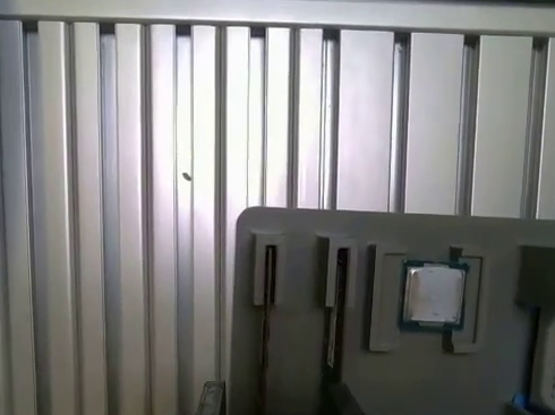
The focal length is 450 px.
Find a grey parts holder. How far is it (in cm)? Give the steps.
Position in the image: (435, 381)
Edge pixels: (232, 354), (528, 367)
Span in the image = √((528 − 232)² + (367 − 354)²) = 296 px
True span ≈ 17.1 cm
Distance from the camera = focal length × true span ÷ span in the image = 450 × 17.1 ÷ 296 = 26.0 cm
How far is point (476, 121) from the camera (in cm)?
24.8
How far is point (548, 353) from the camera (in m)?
0.241
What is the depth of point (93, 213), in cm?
24.3
